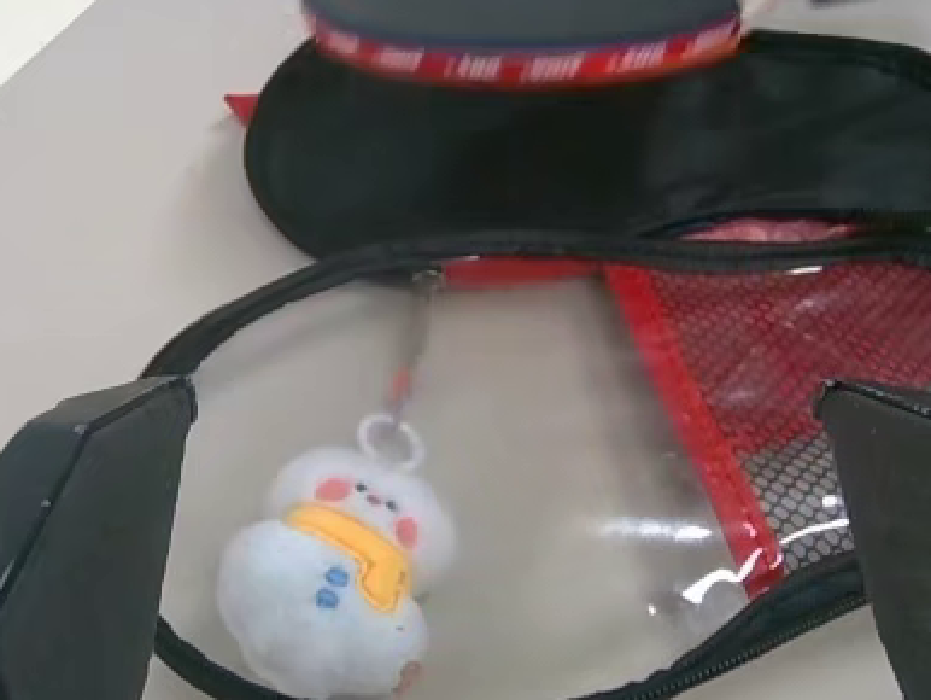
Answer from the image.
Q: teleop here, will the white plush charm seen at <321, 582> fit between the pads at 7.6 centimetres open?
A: Yes.
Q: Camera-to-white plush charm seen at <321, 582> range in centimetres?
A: Roughly 20.5 centimetres.
